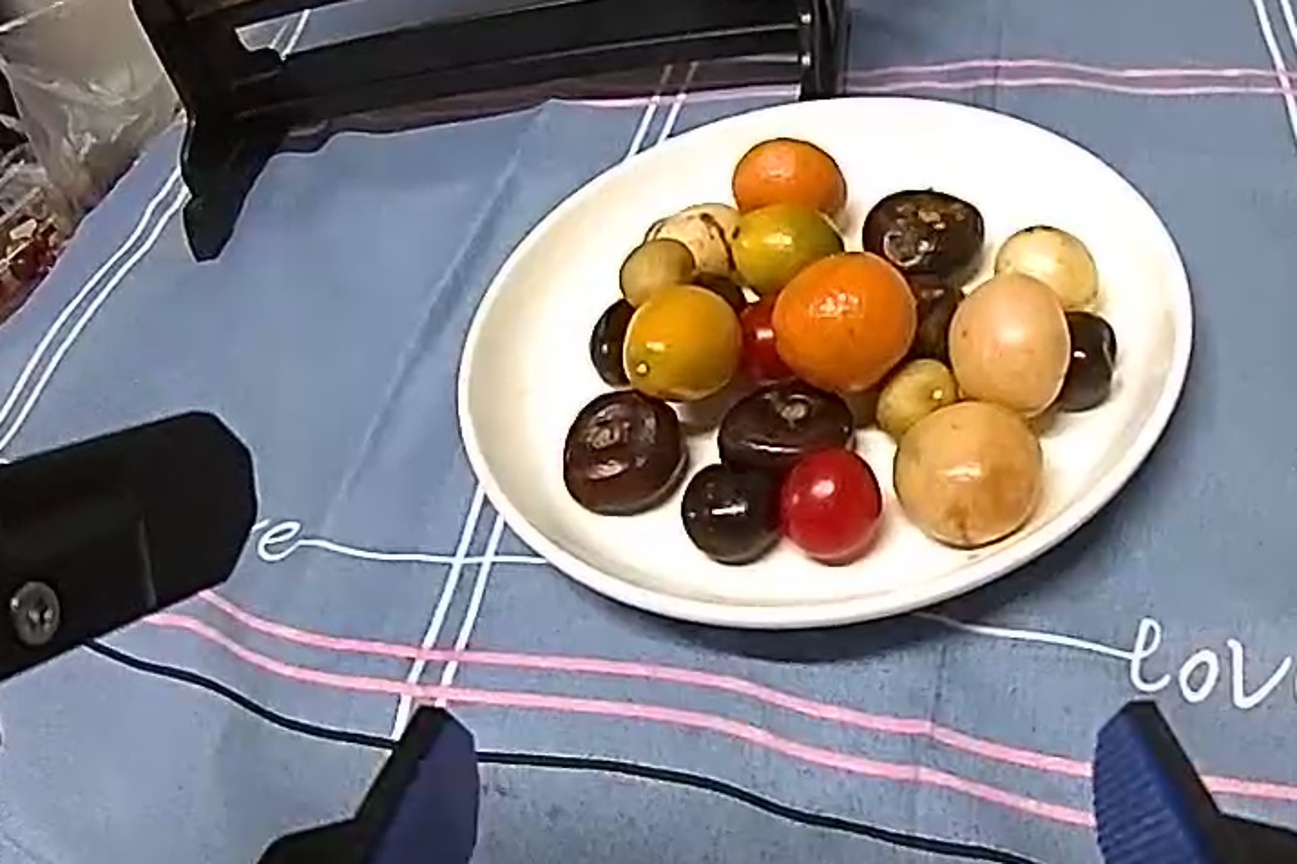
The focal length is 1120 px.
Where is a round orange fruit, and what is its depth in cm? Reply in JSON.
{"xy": [781, 167], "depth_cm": 41.6}
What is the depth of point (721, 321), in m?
0.358
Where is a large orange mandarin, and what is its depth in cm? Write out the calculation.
Location: (841, 314)
Opposite edges: (782, 354), (911, 289)
Size in the image = sqrt((911 - 782)^2 + (354 - 289)^2) = 144 px
Physical size ≈ 4.5 cm
Depth = focal length * physical size / size in the image = 1120 * 4.5 / 144 = 35.0 cm
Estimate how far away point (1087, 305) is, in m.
0.374
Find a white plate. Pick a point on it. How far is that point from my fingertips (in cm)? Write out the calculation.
Where the fingertips would meet: pixel (802, 745), depth ≈ 12.9 cm
White plate: pixel (529, 372), depth ≈ 40.8 cm
Forward = object depth - fingertip depth = 40.8 - 12.9 = 27.9 cm
Right of the fingertips ≈ -10.0 cm
Down from the fingertips ≈ -6.1 cm
Total distance = sqrt(forward^2 + right^2 + down^2) = sqrt(27.9^2 + (-10.0)^2 + (-6.1)^2) = 30.3 cm
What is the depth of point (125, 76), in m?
1.060
